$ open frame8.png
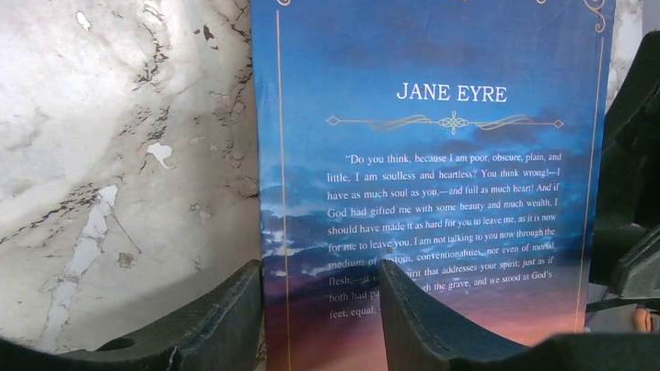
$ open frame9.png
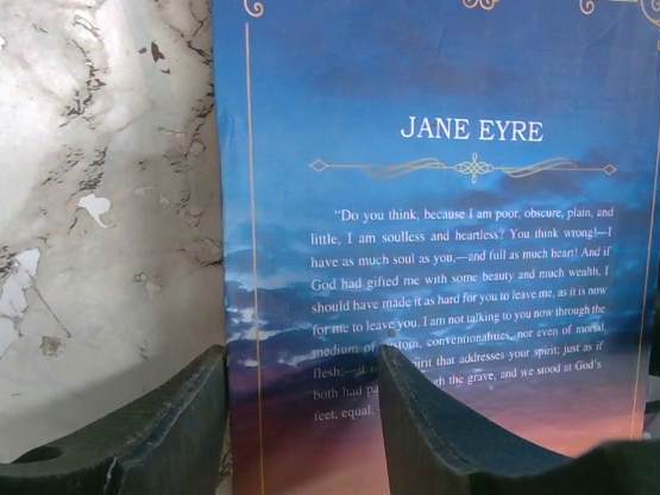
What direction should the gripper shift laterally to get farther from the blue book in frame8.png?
left
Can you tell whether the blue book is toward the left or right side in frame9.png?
right
